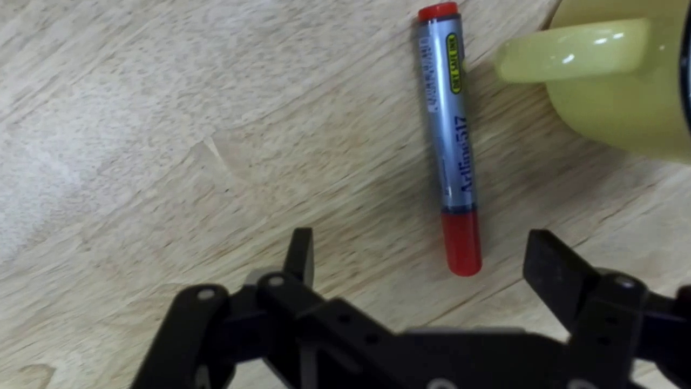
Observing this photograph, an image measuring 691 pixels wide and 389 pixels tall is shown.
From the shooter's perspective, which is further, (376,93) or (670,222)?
(670,222)

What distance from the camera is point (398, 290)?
0.718 ft

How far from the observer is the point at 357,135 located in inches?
7.61

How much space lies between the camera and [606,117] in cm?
15.1

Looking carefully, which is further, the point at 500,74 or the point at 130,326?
the point at 130,326

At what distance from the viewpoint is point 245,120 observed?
0.189 meters

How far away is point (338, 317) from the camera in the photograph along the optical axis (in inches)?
3.63

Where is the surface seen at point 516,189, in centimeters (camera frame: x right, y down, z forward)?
(8.8, -0.4, 20.6)

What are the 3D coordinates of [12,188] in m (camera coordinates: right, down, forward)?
(-0.163, -0.004, 0.193)

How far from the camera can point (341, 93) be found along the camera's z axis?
7.38 inches

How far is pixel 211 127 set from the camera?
0.621ft

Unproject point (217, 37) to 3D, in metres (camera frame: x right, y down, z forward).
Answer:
(-0.059, -0.072, 0.178)

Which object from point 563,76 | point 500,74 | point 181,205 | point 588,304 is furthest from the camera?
point 181,205

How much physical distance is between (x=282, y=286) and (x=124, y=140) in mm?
128

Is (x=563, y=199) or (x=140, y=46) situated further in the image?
(x=563, y=199)

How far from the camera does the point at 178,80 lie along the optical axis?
0.600 ft

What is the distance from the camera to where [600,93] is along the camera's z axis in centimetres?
14.4

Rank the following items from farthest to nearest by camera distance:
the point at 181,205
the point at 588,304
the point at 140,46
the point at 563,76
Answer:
the point at 181,205
the point at 140,46
the point at 563,76
the point at 588,304

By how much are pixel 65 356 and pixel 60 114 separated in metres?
0.134

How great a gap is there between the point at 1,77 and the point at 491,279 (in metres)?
0.260

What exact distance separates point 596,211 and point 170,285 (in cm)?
23.1

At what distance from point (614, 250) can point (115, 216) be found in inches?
10.45

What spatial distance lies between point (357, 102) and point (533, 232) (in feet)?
0.315
